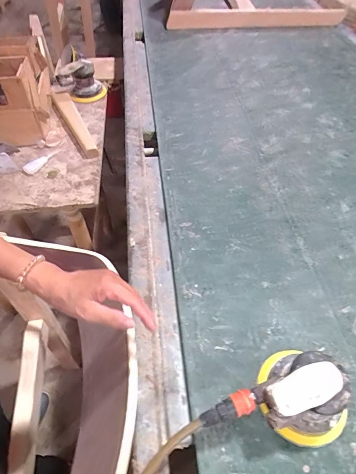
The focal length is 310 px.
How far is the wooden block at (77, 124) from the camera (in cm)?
83.6
